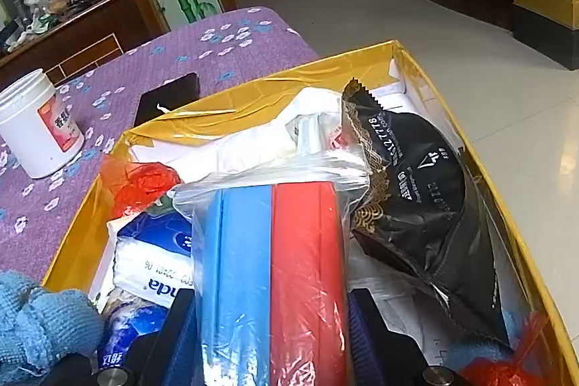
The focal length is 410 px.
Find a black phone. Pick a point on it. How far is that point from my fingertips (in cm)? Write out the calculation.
Where the fingertips would meet: pixel (270, 307), depth ≈ 12.9 cm
Black phone: pixel (184, 89), depth ≈ 45.7 cm
Forward = object depth - fingertip depth = 45.7 - 12.9 = 32.8 cm
Right of the fingertips ≈ -9.7 cm
Down from the fingertips ≈ -15.8 cm
Straight-line distance = √(forward² + right² + down²) = √(32.8² + (-9.7)² + (-15.8)²) = 37.7 cm
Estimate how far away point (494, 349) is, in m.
0.11
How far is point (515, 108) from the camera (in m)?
1.41
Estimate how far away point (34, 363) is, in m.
0.11
